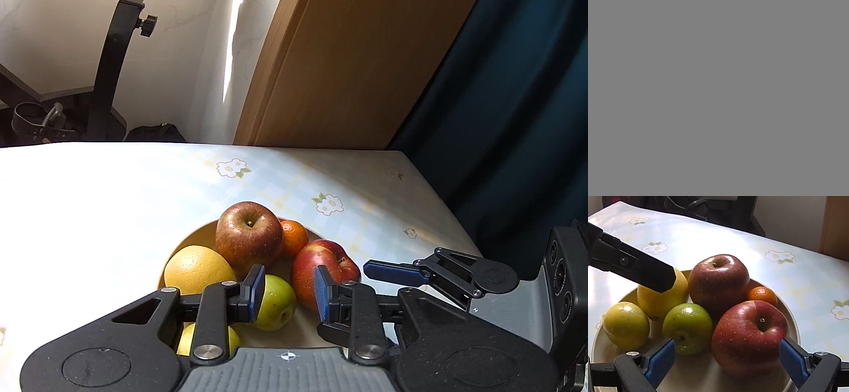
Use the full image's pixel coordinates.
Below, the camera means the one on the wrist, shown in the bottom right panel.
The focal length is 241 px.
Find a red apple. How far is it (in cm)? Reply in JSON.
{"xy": [750, 337], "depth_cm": 16.9}
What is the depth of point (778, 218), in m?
1.098
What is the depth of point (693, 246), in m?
0.391
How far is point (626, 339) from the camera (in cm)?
21.1
